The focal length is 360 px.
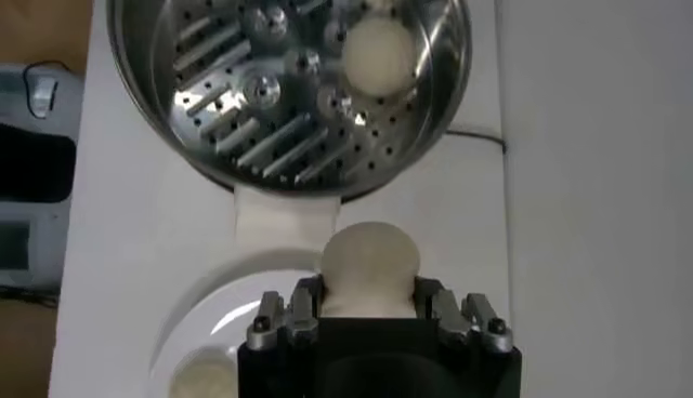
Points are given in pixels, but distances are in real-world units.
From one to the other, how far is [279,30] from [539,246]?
0.426m

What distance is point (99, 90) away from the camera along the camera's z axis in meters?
0.472

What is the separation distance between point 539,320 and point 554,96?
0.992ft

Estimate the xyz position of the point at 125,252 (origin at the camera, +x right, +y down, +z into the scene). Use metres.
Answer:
(-0.285, 0.062, 0.450)

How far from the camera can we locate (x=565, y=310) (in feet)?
1.454

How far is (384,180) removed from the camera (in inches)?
11.65

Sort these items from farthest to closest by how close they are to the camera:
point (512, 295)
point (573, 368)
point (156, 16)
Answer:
point (512, 295), point (573, 368), point (156, 16)

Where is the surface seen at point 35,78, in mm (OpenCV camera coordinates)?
(-853, -338, 964)

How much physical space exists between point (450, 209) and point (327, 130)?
0.856 ft

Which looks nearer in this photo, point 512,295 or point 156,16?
point 156,16

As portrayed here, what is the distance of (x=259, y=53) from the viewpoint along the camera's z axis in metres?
0.356

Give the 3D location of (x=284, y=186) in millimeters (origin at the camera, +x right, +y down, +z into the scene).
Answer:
(-64, -16, 344)

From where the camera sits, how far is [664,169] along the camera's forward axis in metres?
0.333

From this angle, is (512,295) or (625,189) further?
(512,295)

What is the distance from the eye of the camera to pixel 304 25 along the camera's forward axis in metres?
0.369

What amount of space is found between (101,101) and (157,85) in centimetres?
20.9

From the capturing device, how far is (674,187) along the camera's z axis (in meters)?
0.323

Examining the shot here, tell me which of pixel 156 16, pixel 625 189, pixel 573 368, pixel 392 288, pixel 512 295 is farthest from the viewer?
pixel 512 295

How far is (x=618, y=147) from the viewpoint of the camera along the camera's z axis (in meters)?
0.379

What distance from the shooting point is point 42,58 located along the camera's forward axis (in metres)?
1.187

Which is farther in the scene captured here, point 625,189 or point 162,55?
point 625,189

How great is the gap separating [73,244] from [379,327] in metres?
0.457

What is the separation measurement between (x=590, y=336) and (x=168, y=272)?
20.16 inches
